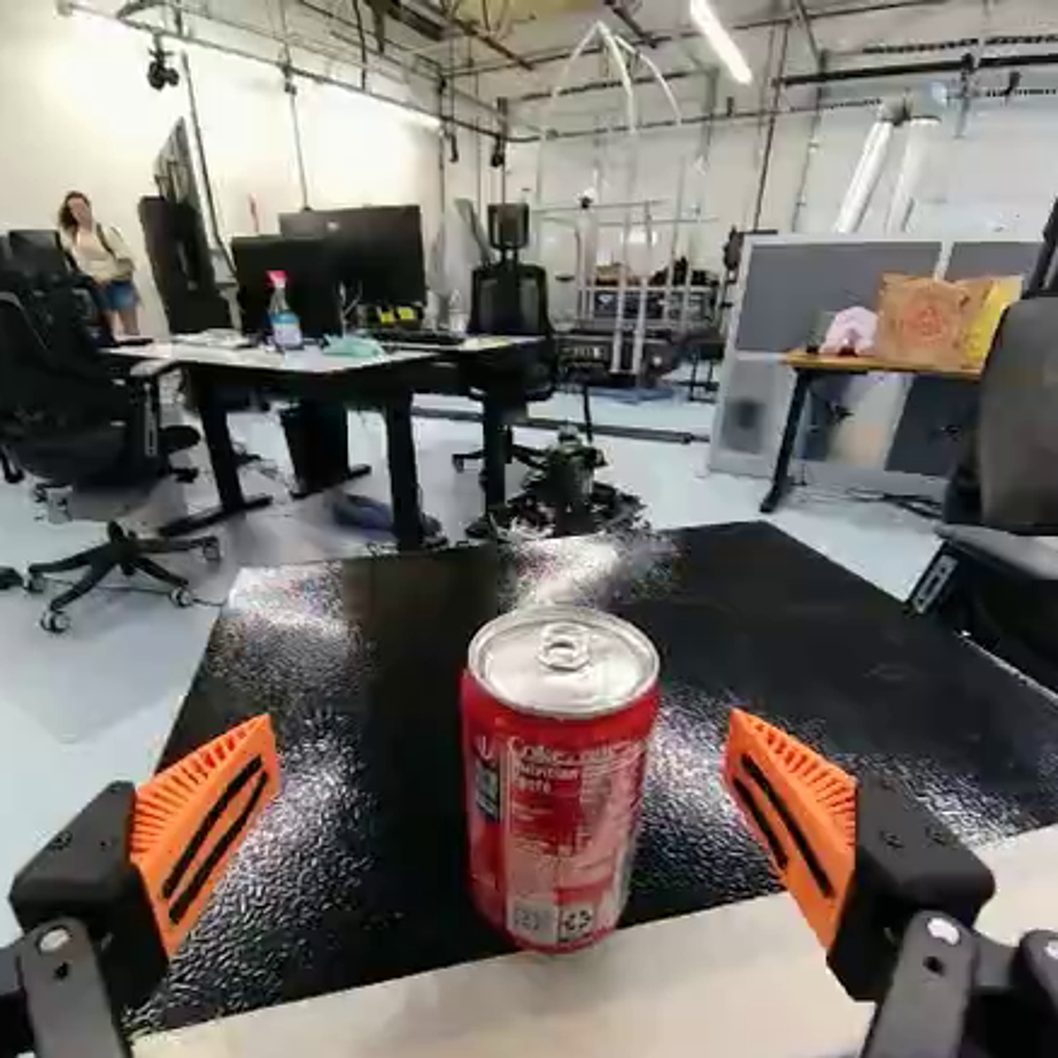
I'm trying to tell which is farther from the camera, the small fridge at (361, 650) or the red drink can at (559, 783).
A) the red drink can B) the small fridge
B
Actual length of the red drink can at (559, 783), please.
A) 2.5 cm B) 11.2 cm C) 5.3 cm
B
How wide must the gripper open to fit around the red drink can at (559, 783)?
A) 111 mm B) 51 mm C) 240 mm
B
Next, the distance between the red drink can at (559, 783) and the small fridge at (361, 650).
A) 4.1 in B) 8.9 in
B
